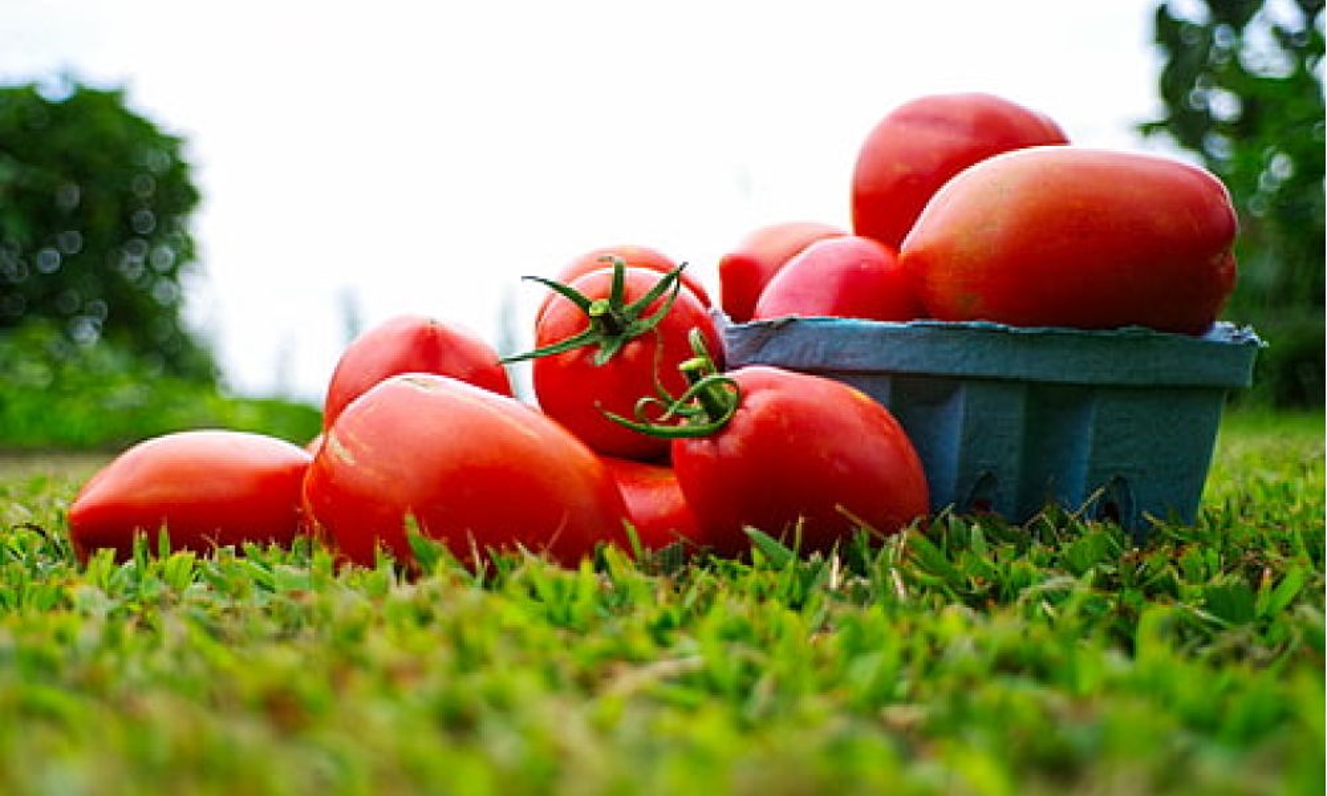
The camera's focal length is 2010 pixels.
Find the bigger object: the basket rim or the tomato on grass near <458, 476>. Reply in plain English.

In real life, the basket rim.

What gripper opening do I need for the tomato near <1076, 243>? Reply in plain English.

47mm wide.

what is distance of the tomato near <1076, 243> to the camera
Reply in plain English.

I'd say 531mm.

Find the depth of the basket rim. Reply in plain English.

Approximately 532mm.

